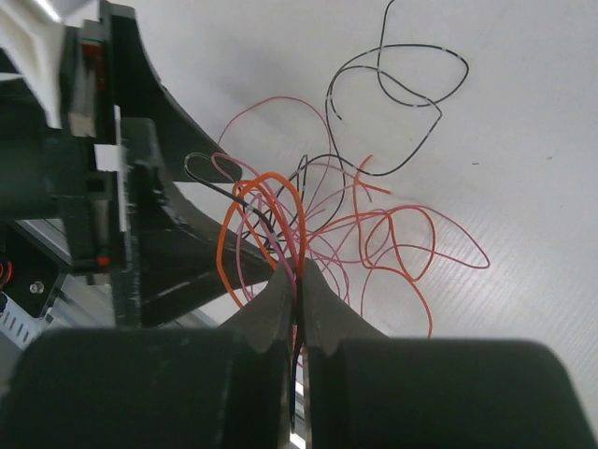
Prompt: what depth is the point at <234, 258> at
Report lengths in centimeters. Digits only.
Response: 19.0

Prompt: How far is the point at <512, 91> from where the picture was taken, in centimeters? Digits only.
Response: 28.2

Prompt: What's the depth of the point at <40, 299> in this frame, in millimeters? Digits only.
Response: 386

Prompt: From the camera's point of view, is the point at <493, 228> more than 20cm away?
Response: yes

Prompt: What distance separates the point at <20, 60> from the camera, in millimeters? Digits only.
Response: 120

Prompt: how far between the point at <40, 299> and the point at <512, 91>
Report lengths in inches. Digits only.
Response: 19.4

